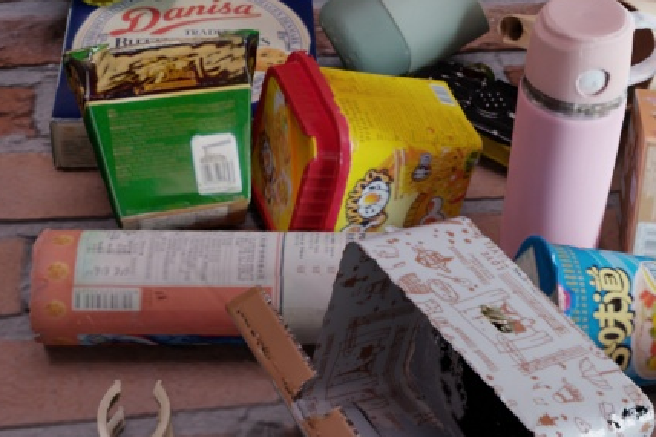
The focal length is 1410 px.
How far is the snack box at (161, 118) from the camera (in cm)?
87.6
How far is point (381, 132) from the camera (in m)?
0.86
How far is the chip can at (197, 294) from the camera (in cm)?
83.0
